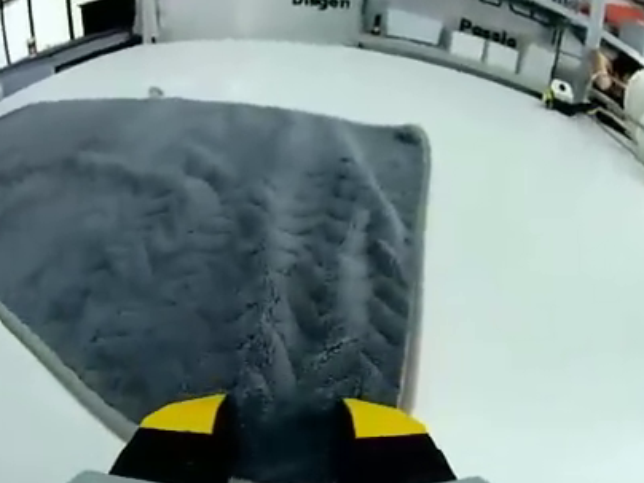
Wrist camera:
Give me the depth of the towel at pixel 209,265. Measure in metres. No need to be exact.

0.17 m.

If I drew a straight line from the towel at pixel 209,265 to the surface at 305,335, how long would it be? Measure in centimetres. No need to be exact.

About 7 cm.

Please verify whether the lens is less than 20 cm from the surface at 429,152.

no

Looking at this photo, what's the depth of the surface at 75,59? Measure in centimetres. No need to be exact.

It's roughly 165 cm from the lens.

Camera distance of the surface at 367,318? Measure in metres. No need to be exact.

Maybe 0.15 m.

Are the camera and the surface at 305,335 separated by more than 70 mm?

yes

